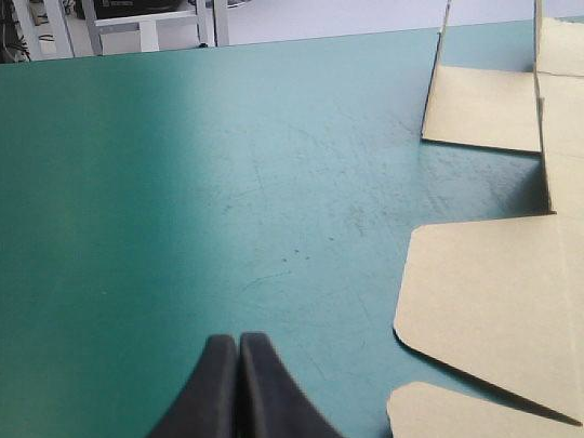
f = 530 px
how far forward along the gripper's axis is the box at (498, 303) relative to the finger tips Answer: 0.206 m.
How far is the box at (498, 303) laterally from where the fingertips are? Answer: 0.171 m right.
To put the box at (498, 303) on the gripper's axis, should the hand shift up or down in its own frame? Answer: Down.
